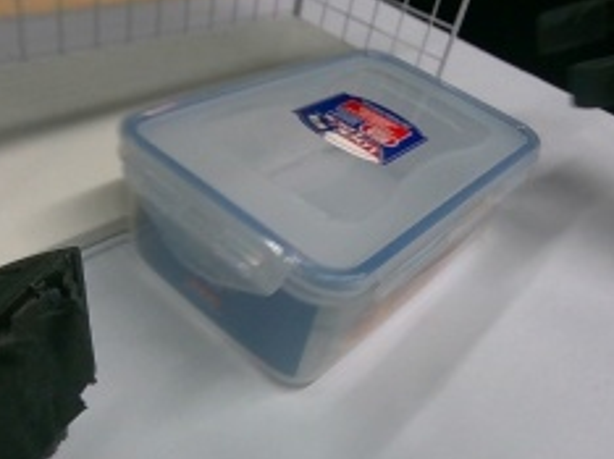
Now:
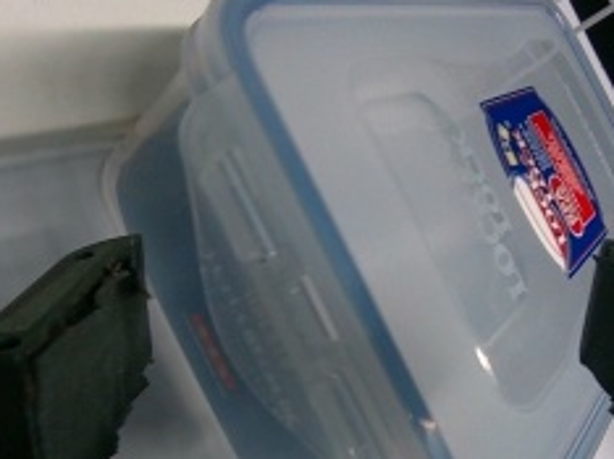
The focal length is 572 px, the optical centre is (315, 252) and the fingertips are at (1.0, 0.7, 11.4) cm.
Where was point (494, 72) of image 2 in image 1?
[305, 96]
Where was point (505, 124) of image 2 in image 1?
[316, 114]
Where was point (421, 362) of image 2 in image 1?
[262, 213]
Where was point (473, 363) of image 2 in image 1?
[307, 210]
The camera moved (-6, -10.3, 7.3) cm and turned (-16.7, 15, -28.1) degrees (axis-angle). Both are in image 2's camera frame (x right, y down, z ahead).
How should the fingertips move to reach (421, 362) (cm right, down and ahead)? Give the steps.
Match in image 1: (262, 213)
Lens distortion: small
With the camera's turn undone = (262, 213) rotated by (16.7, -15, 28.1) degrees = (172, -28)
Disparity in y = -28 - 362 = -390 px
Pixels from centre = -28 - 252 = -280 px
Depth = (focal length × move down - pixels from centre × move ahead) / disparity = (572 × (-10.3) - (-280) × 7.3) / (-390) = (-5891.6 - (-2044)) / (-390) = -3847.6 / (-390) = 9.9 cm
Right of the camera = (x - centre x) × depth / focal length = (421 - 315) × 9.9 / 572 = 1.8 cm
Down from the camera = (y - centre y) × depth / focal length = (362 - 252) × 9.9 / 572 = 1.9 cm
From the fingertips = (right, down, depth) - fingertips = (1.8, 1.9, 9.9) - (1.0, 0.7, 11.4) = (0.8, 1.2, -1.5) cm
Would closing now pinch that exact spot? yes
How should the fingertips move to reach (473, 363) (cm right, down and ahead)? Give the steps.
Match in image 1: (307, 210)
Lens distortion: small
With the camera's turn undone = (307, 210) rotated by (16.7, -15, 28.1) degrees = (219, -2)
Disparity in y = -2 - 363 = -365 px
Pixels from centre = -2 - 252 = -254 px
Depth = (focal length × move down - pixels from centre × move ahead) / disparity = (572 × (-10.3) - (-254) × 7.3) / (-365) = (-5891.6 - (-1854.2)) / (-365) = -4037.4 / (-365) = 11.1 cm
Right of the camera = (x - centre x) × depth / focal length = (473 - 315) × 11.1 / 572 = 3.1 cm
Down from the camera = (y - centre y) × depth / focal length = (363 - 252) × 11.1 / 572 = 2.2 cm
From the fingertips = (right, down, depth) - fingertips = (3.1, 2.2, 11.1) - (1.0, 0.7, 11.4) = (2.1, 1.5, -0.3) cm
Would closing now pinch that exact spot? maybe
